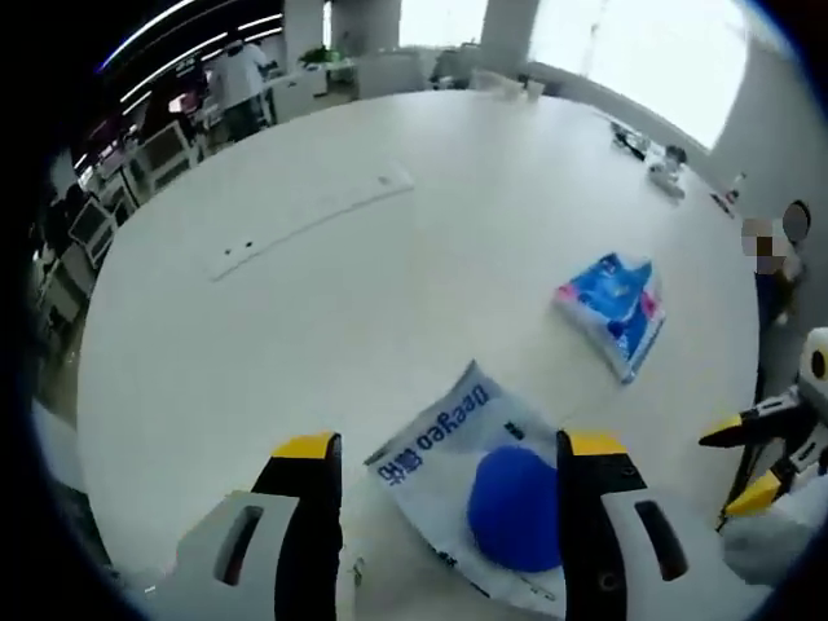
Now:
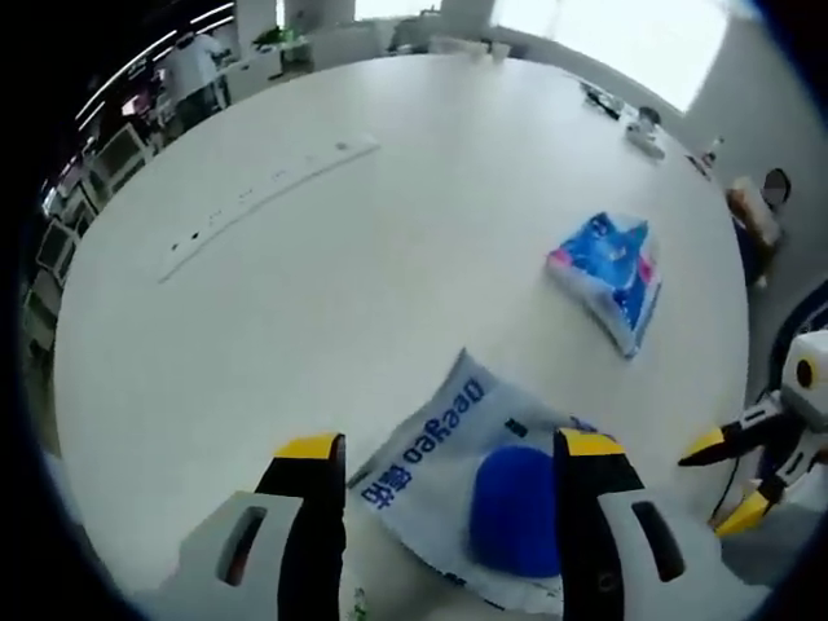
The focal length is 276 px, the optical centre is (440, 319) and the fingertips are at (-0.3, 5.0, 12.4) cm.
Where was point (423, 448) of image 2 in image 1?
[434, 437]
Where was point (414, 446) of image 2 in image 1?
[426, 435]
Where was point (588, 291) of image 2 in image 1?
[589, 323]
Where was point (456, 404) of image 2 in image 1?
[464, 403]
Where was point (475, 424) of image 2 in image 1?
[479, 424]
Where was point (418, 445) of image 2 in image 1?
[430, 434]
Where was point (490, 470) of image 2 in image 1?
[489, 466]
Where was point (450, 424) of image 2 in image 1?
[458, 420]
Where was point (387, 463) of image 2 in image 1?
[402, 446]
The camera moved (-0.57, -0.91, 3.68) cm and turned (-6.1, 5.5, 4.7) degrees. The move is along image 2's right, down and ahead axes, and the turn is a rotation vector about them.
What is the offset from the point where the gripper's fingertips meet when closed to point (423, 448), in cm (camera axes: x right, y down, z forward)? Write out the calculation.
Same point in image 1: (434, 437)
Lens distortion: small
With the camera's turn undone = (434, 437) rotated by (6.1, -5.5, -4.7) degrees = (416, 405)
Shift in y = 405 - 448 = -43 px
Pixels from centre = 405 - 319 = 86 px
Depth = (focal length * move down - pixels from centre * move ahead) / shift = (276 * (-0.91) - 86 * 3.68) / (-43) = (-251.16 - 316.48) / (-43) = -567.64 / (-43) = 13.2 cm
Right of the camera: about -0.9 cm
Down from the camera: about 6.7 cm
From the fingertips = (right, down, depth) - fingertips = (-0.9, 6.7, 13.2) - (-0.3, 5.0, 12.4) = (-0.6, 1.7, 0.8) cm
If I closed now, would that point be between the fingertips? maybe
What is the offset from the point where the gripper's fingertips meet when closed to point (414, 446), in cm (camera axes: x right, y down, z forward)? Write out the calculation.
Same point in image 1: (426, 435)
Lens distortion: small
With the camera's turn undone = (426, 435) rotated by (6.1, -5.5, -4.7) degrees = (408, 404)
Shift in y = 404 - 446 = -42 px
Pixels from centre = 404 - 319 = 85 px
Depth = (focal length * move down - pixels from centre * move ahead) / shift = (276 * (-0.91) - 85 * 3.68) / (-42) = (-251.16 - 312.8) / (-42) = -563.96 / (-42) = 13.4 cm
Right of the camera: about -1.4 cm
Down from the camera: about 6.7 cm
From the fingertips = (right, down, depth) - fingertips = (-1.4, 6.7, 13.4) - (-0.3, 5.0, 12.4) = (-1.1, 1.7, 1.0) cm
If I closed now, would that point be between the fingertips? maybe
